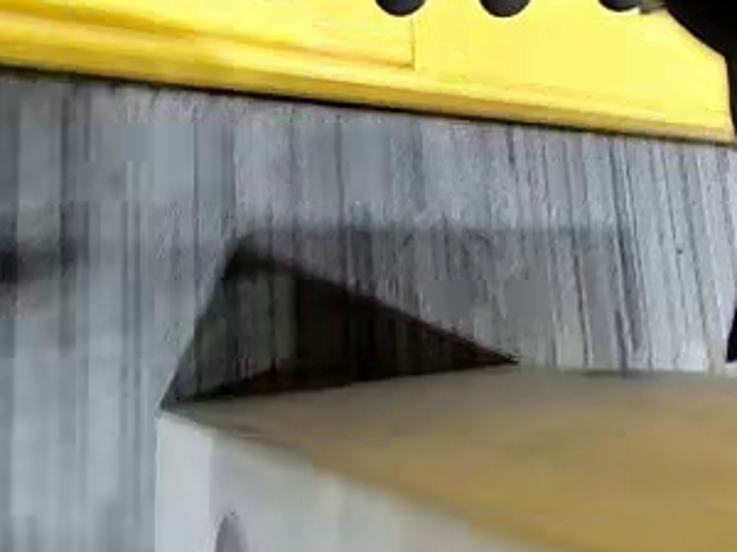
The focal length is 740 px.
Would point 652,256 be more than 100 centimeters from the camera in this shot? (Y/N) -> N
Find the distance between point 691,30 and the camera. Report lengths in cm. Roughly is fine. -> 6 centimeters or so.
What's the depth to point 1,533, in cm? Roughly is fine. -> It's about 54 centimeters away.
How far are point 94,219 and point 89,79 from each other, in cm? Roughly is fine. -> Estimated: 11 centimeters.
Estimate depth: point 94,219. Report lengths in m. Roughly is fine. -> About 0.57 meters from the camera.
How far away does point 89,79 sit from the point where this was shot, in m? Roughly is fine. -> Somewhere near 0.59 meters.
